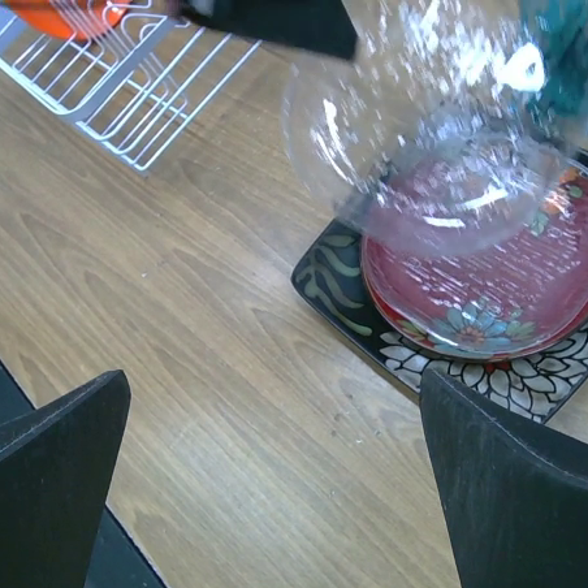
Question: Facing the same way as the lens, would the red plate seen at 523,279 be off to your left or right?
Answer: right

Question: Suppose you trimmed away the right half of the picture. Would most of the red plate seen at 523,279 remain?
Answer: no

